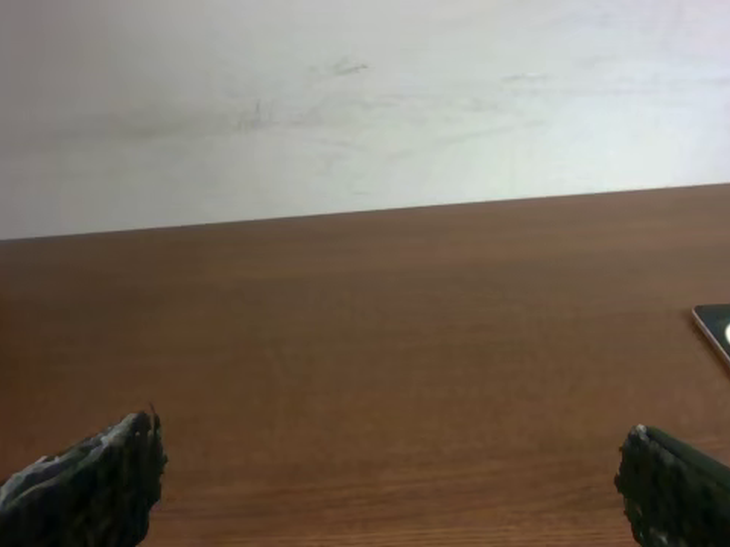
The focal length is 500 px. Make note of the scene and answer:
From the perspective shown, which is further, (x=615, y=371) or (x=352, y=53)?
(x=352, y=53)

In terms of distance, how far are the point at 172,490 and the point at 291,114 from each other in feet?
1.355

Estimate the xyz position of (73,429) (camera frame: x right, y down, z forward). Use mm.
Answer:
(-201, 108, 355)

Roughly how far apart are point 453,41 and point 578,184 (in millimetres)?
228

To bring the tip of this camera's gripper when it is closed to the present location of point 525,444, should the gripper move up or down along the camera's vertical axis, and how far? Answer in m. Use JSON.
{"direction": "down", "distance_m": 0.070}

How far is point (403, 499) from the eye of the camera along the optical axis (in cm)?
27.3

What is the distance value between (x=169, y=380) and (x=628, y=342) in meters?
0.350

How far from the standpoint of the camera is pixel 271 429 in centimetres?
33.0

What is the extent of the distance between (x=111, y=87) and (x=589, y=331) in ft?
1.821

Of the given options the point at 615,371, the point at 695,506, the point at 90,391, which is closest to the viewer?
the point at 695,506

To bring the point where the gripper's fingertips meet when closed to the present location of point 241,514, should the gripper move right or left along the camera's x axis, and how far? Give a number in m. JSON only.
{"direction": "left", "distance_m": 0.074}

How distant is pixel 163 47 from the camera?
21.37 inches

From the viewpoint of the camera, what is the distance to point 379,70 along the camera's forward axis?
1.772ft

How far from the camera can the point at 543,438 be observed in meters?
0.293

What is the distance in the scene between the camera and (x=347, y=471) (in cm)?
29.3

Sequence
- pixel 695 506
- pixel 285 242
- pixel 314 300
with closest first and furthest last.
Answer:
pixel 695 506 → pixel 314 300 → pixel 285 242

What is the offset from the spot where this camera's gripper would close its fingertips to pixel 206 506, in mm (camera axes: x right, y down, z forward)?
(-96, 99, 191)

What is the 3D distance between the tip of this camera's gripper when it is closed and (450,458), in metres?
0.215

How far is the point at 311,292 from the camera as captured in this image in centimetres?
47.4

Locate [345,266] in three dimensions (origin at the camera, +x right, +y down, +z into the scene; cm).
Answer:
(-1.8, -0.7, 51.0)

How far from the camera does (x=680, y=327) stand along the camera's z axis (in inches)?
14.27

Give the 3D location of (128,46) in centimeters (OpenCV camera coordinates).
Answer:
(-25.1, -24.3, 54.4)

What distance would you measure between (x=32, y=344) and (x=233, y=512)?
29.1 centimetres

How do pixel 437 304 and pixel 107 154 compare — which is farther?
pixel 107 154

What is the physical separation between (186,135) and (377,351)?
1.213 feet

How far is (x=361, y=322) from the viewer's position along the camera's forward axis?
0.422 meters

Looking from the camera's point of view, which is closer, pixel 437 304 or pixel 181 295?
pixel 437 304
